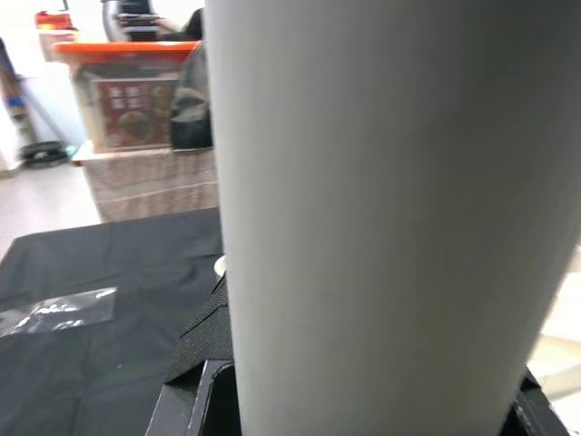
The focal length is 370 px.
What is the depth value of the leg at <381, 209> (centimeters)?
The range from the camera to the leg at <381, 209> is 4 centimeters.
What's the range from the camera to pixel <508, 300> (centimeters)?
Measured from the camera, pixel <508, 300> is 5 centimeters away.
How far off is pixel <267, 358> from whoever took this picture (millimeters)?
The distance from the camera to pixel <267, 358> is 61 millimeters.
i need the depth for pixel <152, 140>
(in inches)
Along the camera's viewing axis, pixel <152, 140> is 39 inches out.
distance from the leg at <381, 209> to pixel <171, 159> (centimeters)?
A straight line from the leg at <381, 209> to pixel <171, 159> would be 103 centimeters long.
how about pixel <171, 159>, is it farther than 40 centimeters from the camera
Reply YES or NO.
YES
